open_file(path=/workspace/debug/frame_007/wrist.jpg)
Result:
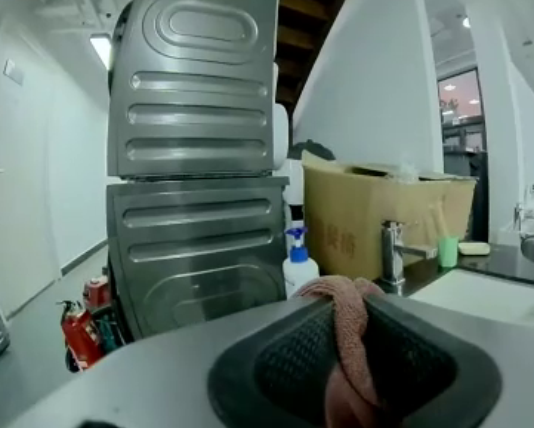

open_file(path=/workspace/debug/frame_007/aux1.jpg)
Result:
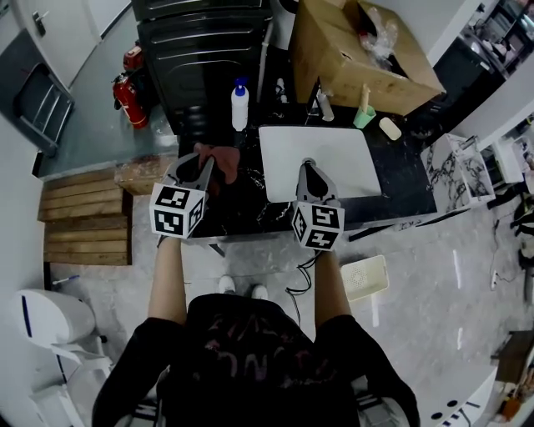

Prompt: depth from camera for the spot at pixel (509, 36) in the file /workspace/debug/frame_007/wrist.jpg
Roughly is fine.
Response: 45 inches

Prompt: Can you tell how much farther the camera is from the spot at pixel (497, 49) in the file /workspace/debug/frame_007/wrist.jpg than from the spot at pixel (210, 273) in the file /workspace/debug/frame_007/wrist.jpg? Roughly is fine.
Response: 5 inches

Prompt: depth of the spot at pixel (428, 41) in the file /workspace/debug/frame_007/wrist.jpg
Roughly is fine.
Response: 32 inches

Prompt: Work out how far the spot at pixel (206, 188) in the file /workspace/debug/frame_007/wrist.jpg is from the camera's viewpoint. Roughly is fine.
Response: 26 inches

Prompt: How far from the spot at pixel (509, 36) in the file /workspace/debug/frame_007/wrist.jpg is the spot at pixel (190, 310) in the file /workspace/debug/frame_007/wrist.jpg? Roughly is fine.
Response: 160 inches

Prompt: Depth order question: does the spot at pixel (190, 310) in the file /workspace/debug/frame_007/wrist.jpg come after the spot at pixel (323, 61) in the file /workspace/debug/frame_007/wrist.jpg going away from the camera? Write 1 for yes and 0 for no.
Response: 0

